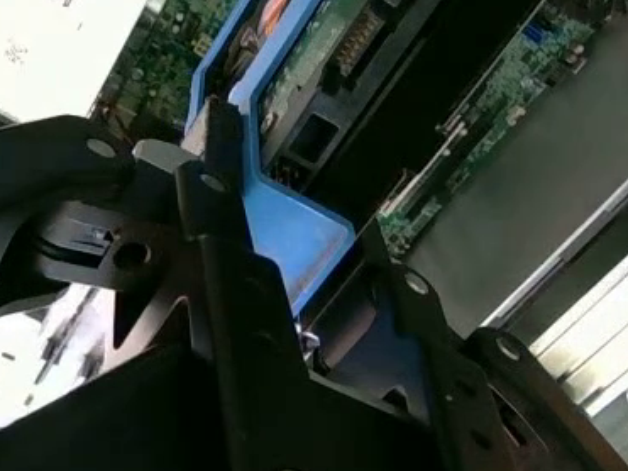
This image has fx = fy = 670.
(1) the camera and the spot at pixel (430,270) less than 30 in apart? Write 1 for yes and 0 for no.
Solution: 1
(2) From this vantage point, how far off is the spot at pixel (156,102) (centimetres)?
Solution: It's 44.6 cm away.
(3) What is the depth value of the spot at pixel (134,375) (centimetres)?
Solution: I'd say 7.5 cm.
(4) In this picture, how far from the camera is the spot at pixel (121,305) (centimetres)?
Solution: It's roughly 10.6 cm from the lens.
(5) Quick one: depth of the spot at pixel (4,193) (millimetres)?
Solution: The camera is 85 mm from the spot at pixel (4,193).
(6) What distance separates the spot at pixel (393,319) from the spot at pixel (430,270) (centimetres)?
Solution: The distance is about 37.1 cm.
